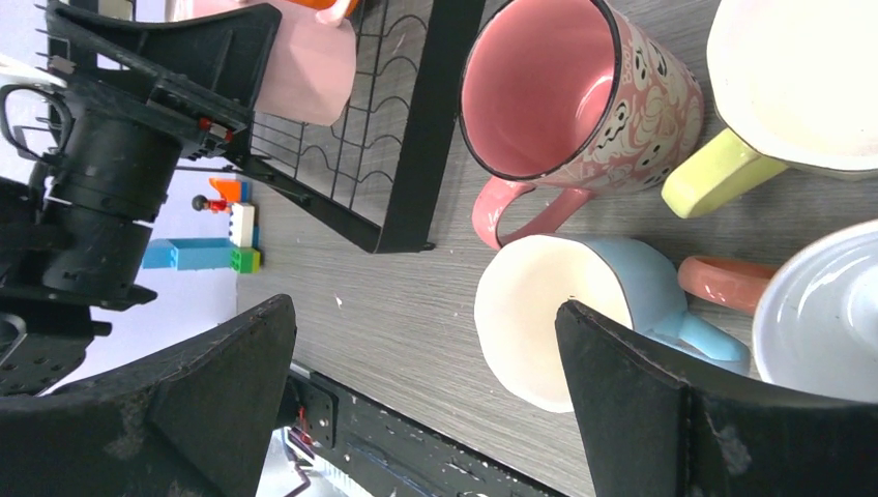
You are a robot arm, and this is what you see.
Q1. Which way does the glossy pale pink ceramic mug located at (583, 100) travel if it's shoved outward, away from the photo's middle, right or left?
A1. Right

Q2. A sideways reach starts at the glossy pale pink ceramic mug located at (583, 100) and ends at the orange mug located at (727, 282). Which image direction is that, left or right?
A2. Right

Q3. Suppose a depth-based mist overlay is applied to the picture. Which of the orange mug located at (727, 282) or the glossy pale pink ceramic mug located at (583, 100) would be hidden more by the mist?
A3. The glossy pale pink ceramic mug

